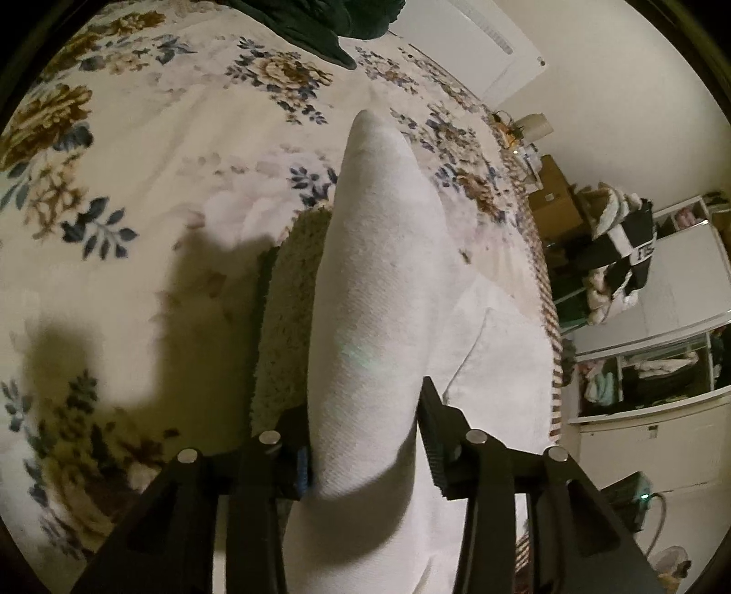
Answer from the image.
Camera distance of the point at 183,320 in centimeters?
About 19 cm.
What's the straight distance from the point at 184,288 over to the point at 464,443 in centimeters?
About 22 cm.
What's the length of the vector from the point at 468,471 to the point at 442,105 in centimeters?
About 93 cm.
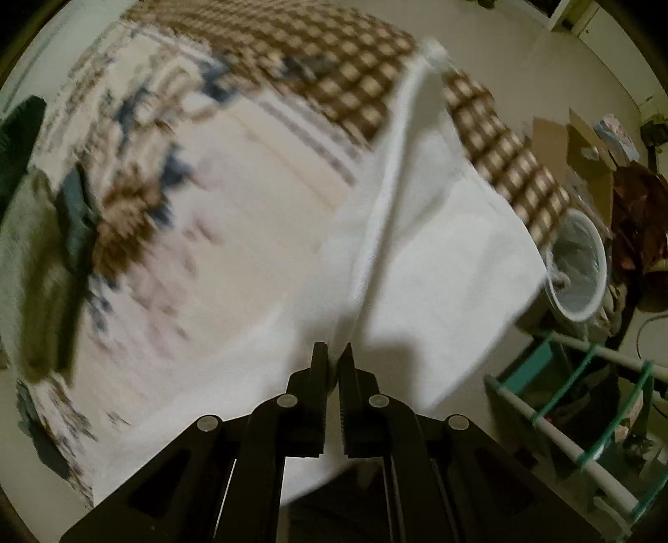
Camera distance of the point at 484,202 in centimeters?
About 20 cm.
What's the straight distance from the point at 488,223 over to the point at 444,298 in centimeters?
About 8 cm.
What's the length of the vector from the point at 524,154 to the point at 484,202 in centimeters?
About 14 cm.
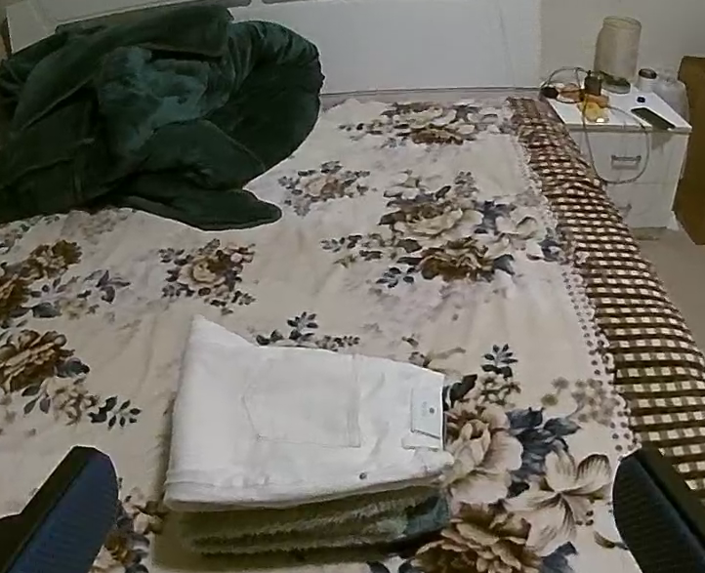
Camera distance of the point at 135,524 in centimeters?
About 74 cm.
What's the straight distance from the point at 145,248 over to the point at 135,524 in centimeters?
About 66 cm.
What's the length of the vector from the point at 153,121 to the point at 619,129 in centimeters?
About 137 cm.
